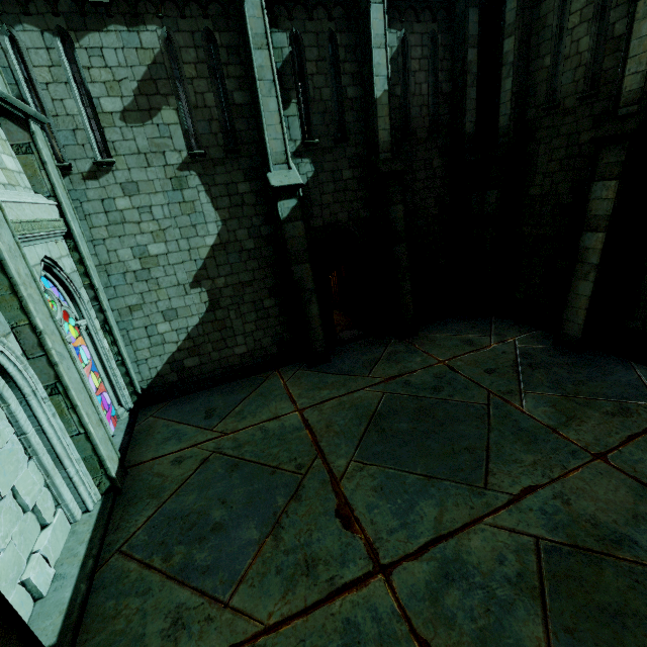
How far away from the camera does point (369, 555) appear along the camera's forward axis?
15.1ft

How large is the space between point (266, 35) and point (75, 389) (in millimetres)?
8678

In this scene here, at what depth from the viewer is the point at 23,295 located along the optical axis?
15.7 feet

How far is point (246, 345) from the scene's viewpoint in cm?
987

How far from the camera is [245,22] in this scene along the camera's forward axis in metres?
7.40

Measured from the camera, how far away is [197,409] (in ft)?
28.2

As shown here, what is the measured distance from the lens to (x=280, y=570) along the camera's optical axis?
180 inches

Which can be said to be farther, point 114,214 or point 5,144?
point 114,214

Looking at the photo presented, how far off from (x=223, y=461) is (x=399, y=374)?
490cm

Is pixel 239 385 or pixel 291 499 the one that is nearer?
pixel 291 499

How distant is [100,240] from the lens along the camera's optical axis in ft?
26.2

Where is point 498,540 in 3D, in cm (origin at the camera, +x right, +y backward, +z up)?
(247, -456, -306)

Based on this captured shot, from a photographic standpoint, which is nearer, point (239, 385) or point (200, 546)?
point (200, 546)

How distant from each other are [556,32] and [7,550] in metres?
15.2

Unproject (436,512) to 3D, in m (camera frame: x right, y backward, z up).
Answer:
(1.77, -5.07, -2.95)

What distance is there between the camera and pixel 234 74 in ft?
26.3

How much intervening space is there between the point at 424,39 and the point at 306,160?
4.89m

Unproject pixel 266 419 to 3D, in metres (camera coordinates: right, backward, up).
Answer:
(-1.38, -7.83, -2.31)

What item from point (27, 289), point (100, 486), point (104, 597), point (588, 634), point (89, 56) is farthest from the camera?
point (89, 56)

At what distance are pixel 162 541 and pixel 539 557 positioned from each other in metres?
5.57

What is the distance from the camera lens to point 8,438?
470 centimetres

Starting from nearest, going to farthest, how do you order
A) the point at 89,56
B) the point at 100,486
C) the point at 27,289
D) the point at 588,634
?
the point at 588,634, the point at 27,289, the point at 100,486, the point at 89,56

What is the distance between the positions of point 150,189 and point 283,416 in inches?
258
